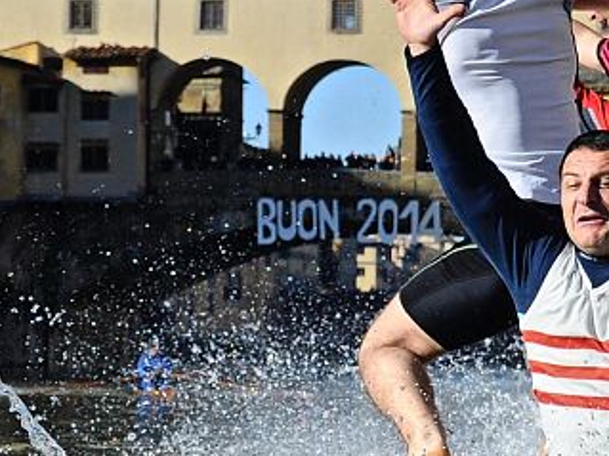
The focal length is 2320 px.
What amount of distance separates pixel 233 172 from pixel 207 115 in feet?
67.1

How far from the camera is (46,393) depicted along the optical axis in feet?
130

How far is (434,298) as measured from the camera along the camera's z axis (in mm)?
6376

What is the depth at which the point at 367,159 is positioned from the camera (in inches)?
2233

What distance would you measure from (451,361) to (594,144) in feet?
131

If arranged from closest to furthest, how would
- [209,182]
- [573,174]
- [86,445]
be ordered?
[573,174] → [86,445] → [209,182]

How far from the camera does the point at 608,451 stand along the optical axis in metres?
4.95

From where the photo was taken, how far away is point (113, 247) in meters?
54.6

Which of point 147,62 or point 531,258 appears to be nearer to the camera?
point 531,258

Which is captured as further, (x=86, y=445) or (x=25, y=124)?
(x=25, y=124)

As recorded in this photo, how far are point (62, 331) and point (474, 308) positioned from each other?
51347 mm

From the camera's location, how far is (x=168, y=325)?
67.3 meters

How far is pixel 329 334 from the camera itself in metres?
75.7

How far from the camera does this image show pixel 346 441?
1545cm

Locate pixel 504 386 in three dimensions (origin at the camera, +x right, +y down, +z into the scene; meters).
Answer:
(3.50, 2.77, 40.57)

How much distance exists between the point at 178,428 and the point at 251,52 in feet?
108

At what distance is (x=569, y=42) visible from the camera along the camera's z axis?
562 centimetres

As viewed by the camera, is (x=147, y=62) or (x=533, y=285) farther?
(x=147, y=62)

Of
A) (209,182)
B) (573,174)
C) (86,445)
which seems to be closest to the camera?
(573,174)

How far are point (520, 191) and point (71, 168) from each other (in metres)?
51.0

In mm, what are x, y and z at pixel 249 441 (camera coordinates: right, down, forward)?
(-468, 1810, 19576)

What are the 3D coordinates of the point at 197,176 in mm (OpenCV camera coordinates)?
(-2497, -1205, 54069)

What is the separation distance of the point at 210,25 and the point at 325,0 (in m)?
2.89
